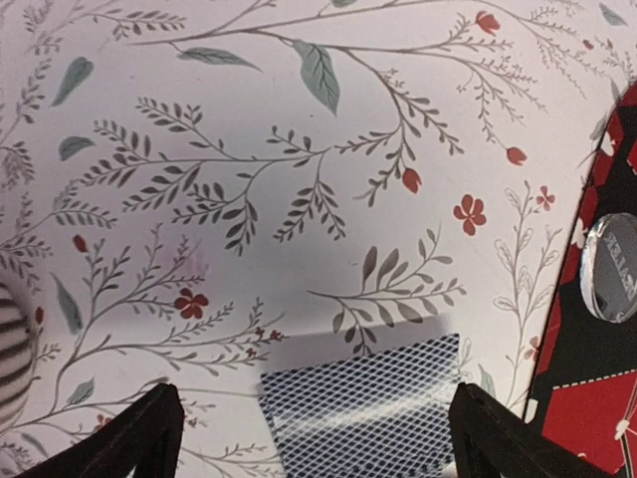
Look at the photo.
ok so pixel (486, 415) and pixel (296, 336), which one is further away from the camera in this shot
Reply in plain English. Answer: Pixel (296, 336).
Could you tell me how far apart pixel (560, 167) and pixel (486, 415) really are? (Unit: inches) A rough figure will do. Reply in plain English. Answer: I'd say 5 inches.
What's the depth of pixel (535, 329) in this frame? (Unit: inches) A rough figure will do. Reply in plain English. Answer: About 6 inches.
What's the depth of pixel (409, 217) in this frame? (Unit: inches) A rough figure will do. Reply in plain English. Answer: Around 5 inches.
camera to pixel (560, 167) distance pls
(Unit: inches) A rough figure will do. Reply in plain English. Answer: Roughly 6 inches from the viewpoint.
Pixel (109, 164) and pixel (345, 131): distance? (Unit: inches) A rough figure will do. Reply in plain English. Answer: My estimate is 4 inches.
